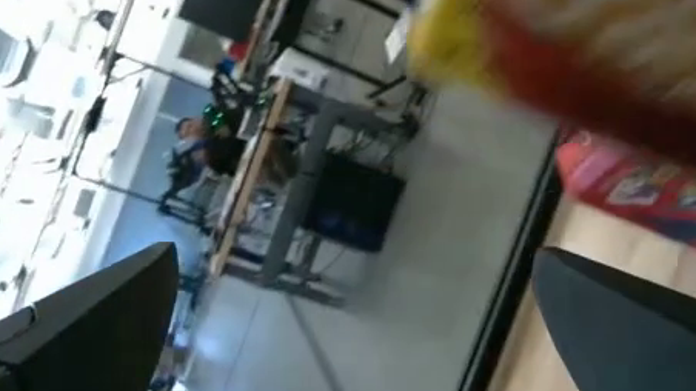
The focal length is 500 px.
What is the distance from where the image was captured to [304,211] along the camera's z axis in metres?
2.80

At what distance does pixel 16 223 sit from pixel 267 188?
87.26 inches

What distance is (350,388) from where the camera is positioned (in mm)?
2632

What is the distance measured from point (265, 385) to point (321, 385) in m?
1.02

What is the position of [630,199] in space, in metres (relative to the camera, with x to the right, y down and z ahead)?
(0.156, 0.002, 0.286)

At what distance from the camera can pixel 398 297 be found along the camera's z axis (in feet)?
8.43

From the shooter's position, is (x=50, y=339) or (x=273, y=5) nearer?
(x=50, y=339)

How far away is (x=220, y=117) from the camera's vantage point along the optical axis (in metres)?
3.27

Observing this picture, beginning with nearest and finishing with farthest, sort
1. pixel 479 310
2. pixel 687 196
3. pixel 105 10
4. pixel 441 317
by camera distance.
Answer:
pixel 687 196 → pixel 479 310 → pixel 441 317 → pixel 105 10

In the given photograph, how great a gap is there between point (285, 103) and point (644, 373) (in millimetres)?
2926

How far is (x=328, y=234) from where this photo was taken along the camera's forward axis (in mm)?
2859

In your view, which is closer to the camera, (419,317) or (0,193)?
(419,317)

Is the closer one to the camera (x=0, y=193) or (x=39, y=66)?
(x=39, y=66)

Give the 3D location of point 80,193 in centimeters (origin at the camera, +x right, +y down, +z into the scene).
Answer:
(-222.4, -1.8, 398.3)

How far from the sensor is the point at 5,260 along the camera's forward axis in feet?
13.01

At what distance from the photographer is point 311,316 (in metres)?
3.51

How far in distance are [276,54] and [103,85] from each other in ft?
4.46

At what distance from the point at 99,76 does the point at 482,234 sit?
2993 mm

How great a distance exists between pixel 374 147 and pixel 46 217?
9.269 feet

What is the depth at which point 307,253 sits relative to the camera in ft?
10.27

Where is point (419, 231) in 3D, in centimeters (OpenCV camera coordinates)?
(36.7, 18.7, 263.9)

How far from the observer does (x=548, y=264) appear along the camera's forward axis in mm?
106

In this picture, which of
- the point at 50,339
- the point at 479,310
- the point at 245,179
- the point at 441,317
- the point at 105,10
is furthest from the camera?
the point at 105,10
